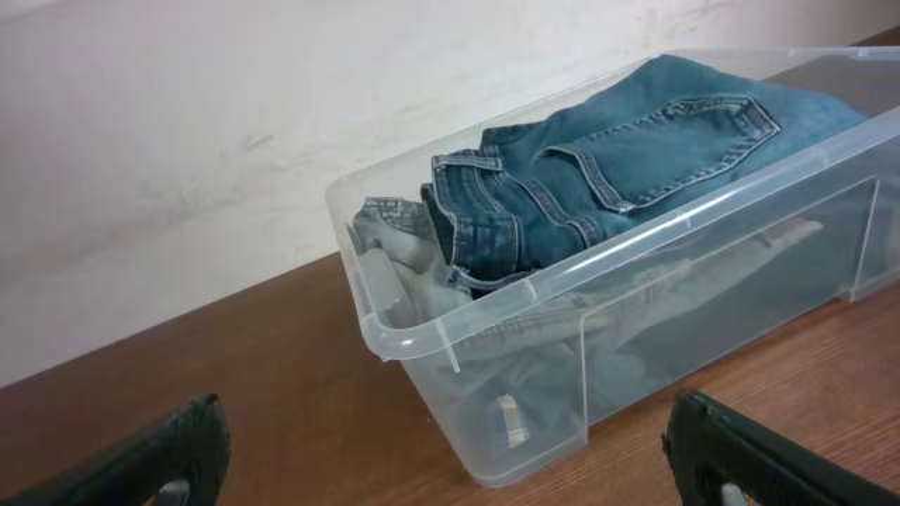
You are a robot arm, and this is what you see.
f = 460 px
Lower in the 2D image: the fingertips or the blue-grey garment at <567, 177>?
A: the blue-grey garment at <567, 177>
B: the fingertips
B: the fingertips
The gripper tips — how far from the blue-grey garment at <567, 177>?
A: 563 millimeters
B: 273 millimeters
B: 273 millimeters
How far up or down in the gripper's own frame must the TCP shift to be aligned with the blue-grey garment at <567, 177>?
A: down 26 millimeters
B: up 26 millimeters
A: down 26 millimeters
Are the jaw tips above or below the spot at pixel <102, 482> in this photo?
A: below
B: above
B: above
